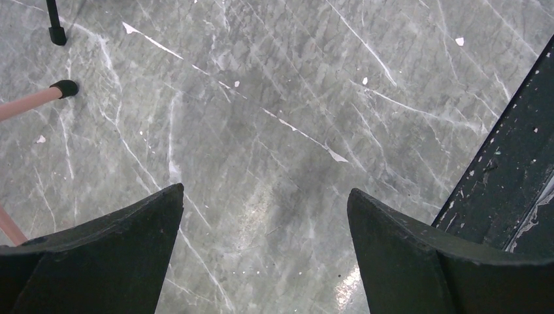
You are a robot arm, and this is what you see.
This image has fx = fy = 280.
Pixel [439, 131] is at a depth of 28.9 centimetres.
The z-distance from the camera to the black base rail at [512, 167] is 27.4 centimetres.
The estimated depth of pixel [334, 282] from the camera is 28.6 centimetres.
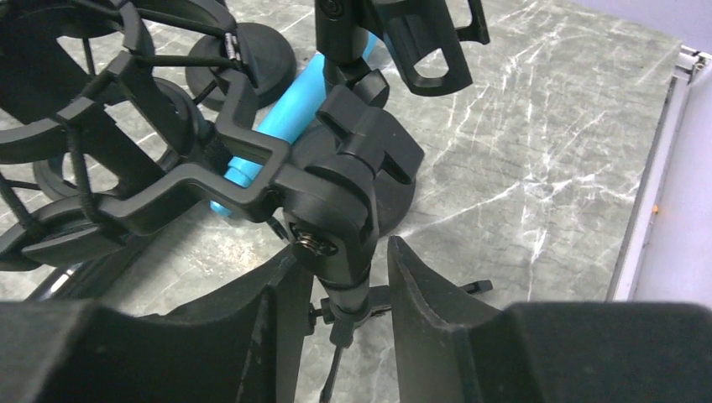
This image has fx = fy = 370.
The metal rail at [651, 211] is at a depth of 31.2 centimetres.
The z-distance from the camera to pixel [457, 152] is 33.0 centimetres.
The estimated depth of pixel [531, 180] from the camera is 31.8 centimetres.
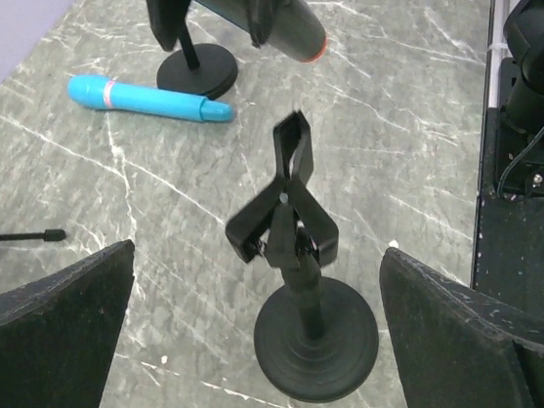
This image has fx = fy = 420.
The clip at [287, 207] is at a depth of 19.5 centimetres.
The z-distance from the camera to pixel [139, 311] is 41.8 centimetres.
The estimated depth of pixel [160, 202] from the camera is 48.9 centimetres.
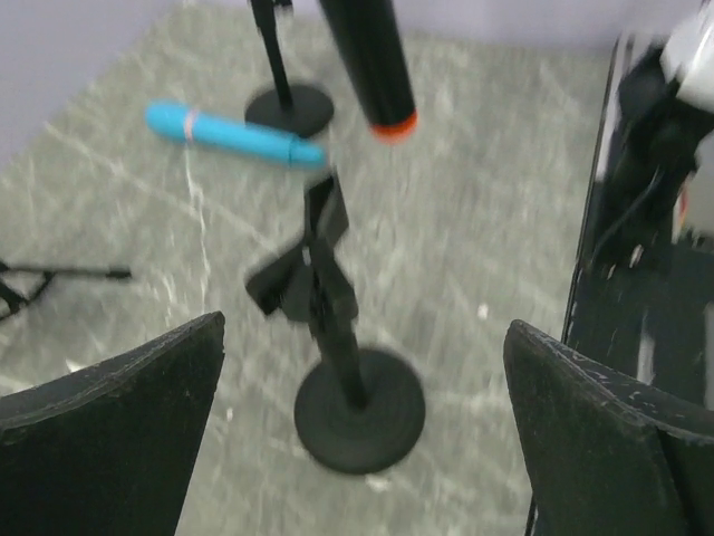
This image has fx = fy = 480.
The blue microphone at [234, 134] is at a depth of 57.9 centimetres.
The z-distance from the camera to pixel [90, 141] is 65.0 centimetres.
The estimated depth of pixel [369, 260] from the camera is 49.2 centimetres.
